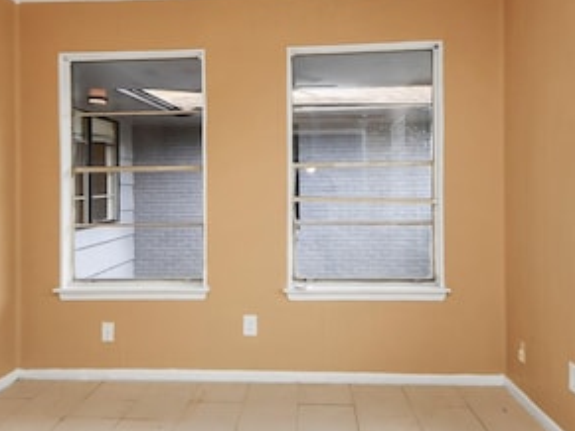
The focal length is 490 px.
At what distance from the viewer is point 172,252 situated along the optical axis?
3.39 metres

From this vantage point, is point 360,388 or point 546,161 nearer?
point 546,161

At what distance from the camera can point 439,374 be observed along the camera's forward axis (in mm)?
3216

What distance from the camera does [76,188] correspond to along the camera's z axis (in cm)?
338

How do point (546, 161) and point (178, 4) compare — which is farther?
point (178, 4)

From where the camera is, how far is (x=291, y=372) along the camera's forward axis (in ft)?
10.7

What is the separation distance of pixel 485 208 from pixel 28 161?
3054 mm

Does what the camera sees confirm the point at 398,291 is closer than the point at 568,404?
No

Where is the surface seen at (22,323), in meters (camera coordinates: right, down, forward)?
(-1.80, 0.72, 3.30)

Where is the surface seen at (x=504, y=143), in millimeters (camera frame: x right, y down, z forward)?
(1375, -470, 3105)

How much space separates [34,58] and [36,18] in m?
0.27

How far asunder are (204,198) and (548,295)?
208cm

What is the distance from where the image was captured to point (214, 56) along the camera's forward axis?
3.17 metres

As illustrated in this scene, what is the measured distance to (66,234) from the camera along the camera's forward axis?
3299 mm

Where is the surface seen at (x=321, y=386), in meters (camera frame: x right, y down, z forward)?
(0.21, 1.08, 3.19)

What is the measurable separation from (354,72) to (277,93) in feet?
1.83

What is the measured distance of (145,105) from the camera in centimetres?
339

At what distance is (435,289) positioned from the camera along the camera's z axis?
3199mm

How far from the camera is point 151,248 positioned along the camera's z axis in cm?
341

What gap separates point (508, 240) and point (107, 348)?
271 centimetres

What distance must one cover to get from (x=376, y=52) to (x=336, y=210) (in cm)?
109
